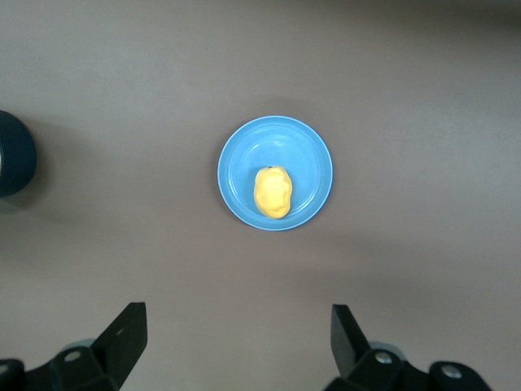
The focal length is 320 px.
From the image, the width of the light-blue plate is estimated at 7.8 inches.
